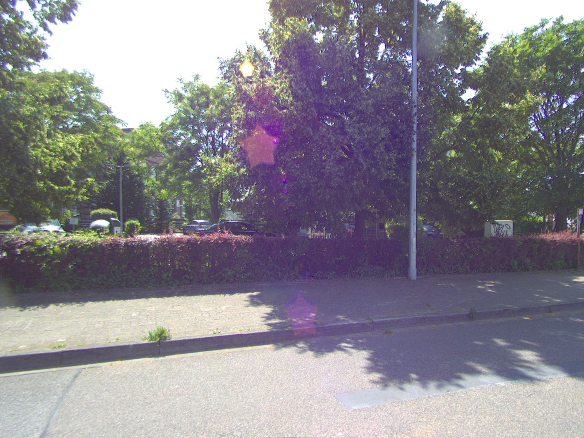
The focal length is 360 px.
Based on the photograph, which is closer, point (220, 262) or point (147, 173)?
point (220, 262)

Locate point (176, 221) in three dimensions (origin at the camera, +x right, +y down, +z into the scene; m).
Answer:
(-13.49, 0.25, 42.07)

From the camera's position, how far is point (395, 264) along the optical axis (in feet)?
30.7

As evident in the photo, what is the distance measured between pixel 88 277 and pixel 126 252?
80 centimetres

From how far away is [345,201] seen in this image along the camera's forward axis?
31.5ft

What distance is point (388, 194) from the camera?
33.9ft

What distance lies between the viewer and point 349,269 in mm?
8827

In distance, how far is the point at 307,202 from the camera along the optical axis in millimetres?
9435

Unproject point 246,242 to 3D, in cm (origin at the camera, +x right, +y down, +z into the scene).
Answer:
(-100, 49, 792)

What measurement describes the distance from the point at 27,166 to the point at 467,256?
448 inches

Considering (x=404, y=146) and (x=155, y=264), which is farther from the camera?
(x=404, y=146)

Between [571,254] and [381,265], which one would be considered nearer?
[381,265]

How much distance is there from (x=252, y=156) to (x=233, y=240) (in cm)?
233

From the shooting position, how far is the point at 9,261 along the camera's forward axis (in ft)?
20.6

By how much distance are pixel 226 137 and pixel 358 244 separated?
467 centimetres

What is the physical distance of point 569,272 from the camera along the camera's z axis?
438 inches

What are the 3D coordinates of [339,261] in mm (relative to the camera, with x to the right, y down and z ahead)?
(1160, 999, 8709)

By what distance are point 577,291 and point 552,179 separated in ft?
40.0

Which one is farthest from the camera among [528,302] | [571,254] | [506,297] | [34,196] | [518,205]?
[518,205]

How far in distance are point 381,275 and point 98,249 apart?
6.44 m

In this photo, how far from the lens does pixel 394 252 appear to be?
9.26 m

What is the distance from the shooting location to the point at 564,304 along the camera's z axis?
7.15m

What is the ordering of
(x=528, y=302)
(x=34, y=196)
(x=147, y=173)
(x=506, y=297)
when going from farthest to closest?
(x=147, y=173)
(x=34, y=196)
(x=506, y=297)
(x=528, y=302)
